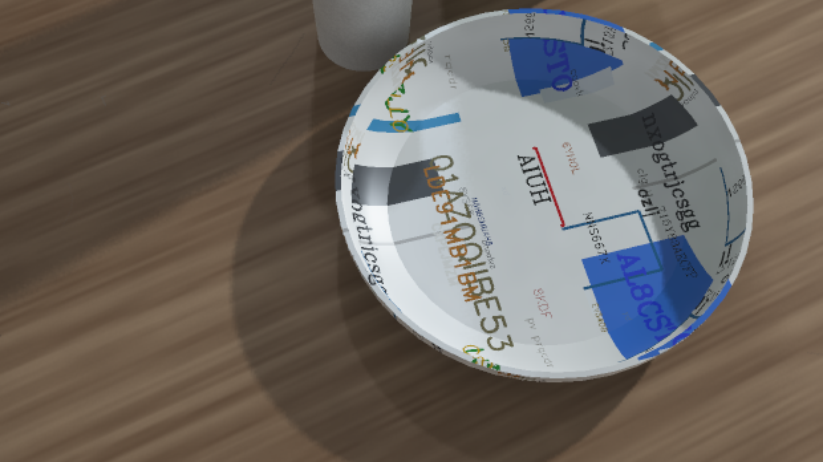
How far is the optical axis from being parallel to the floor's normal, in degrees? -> 27
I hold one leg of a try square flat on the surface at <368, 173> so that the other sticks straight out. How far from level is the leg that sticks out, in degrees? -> 56
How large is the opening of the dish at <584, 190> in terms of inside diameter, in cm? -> 11.5
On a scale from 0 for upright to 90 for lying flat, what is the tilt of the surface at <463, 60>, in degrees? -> 52
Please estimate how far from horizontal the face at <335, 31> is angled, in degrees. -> 88
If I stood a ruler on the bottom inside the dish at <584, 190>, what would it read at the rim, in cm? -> 1.6
